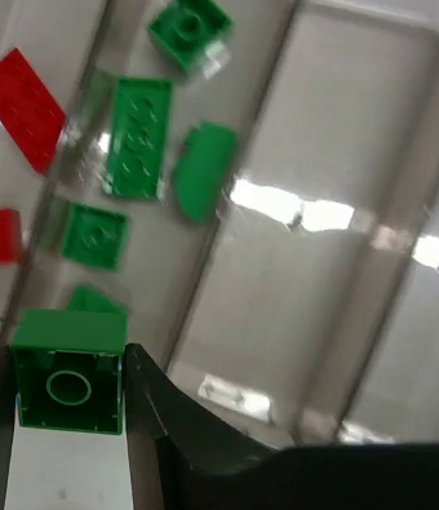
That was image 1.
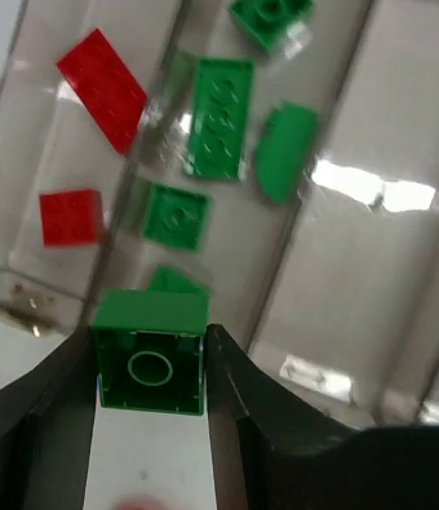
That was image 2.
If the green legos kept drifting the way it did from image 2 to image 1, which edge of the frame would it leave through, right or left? Left
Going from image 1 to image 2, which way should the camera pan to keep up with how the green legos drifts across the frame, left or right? Right
